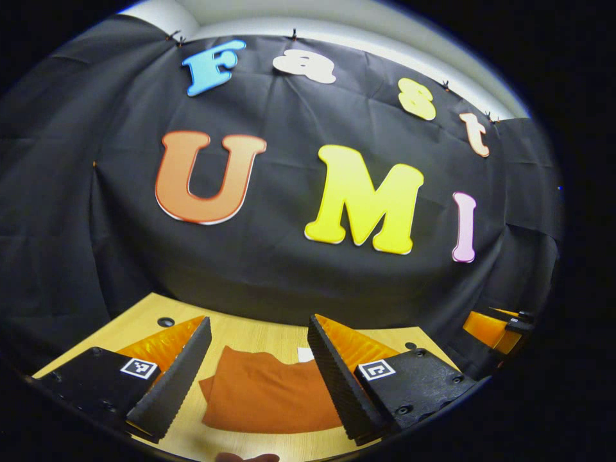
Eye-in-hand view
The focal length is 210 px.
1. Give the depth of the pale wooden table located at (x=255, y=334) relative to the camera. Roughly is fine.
Looking through the camera, the pale wooden table located at (x=255, y=334) is about 20 in away.
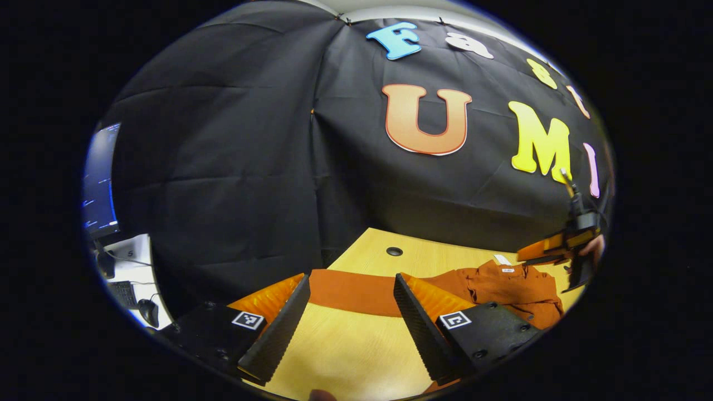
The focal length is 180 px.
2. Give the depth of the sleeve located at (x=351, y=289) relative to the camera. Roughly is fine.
Looking through the camera, the sleeve located at (x=351, y=289) is about 14 in away.
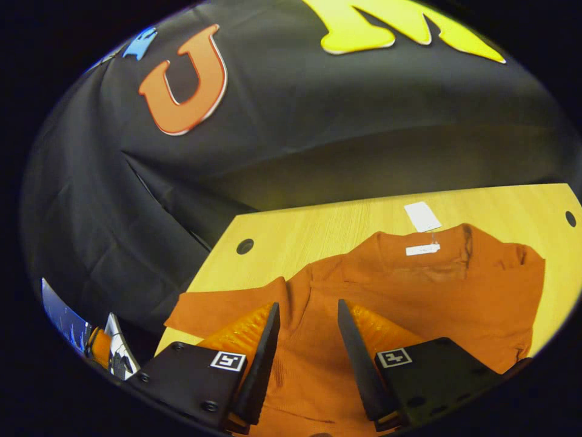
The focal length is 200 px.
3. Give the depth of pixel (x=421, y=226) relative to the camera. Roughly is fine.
Looking through the camera, pixel (x=421, y=226) is about 12 in away.
